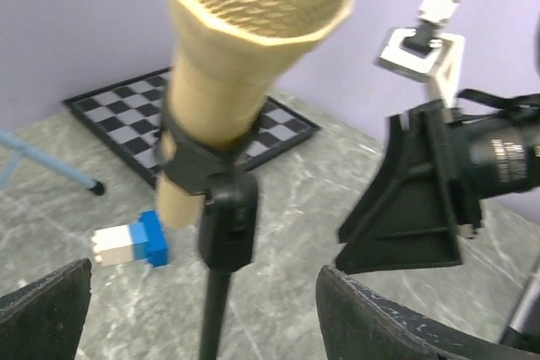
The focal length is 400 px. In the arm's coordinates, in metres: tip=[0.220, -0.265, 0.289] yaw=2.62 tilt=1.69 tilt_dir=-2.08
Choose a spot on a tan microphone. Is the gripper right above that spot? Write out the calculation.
Tan microphone: pixel (243, 37)
Going straight down, the gripper lands at: (202, 270)
Offset right in the image ~ 0.004 m
Offset up in the image ~ 0.000 m
Image right, in the arm's axes = (cos(yaw), sin(yaw)) = (cos(2.62), sin(2.62)) = (-0.867, 0.498)
Image up, in the arm's axes = (-sin(yaw), cos(yaw)) = (-0.498, -0.867)
Move = offset right * image right + offset up * image up = 0.004 * (-0.867, 0.498) + 0.000 * (-0.498, -0.867) = (-0.003, 0.002) m
New position = tip + move = (0.220, -0.265) + (-0.003, 0.002) = (0.217, -0.263) m
Distance to move = sqrt((-0.003)**2 + 0.002**2) = 0.004 m
Lined up (within 0.02 m)? 0.004 < 0.02, so yes
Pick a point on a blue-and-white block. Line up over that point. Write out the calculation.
Blue-and-white block: pixel (131, 242)
Going straight down, the gripper lands at: (202, 270)
Offset right in the image ~ -0.076 m
Offset up in the image ~ 0.223 m
Image right, in the arm's axes = (cos(yaw), sin(yaw)) = (cos(2.62), sin(2.62)) = (-0.867, 0.498)
Image up, in the arm's axes = (-sin(yaw), cos(yaw)) = (-0.498, -0.867)
Move = offset right * image right + offset up * image up = -0.076 * (-0.867, 0.498) + 0.223 * (-0.498, -0.867) = (-0.045, -0.231) m
New position = tip + move = (0.220, -0.265) + (-0.045, -0.231) = (0.175, -0.496) m
Distance to move = sqrt((-0.045)**2 + (-0.231)**2) = 0.235 m
Lined up already (within 0.02 m)? 0.235 >= 0.02, so no
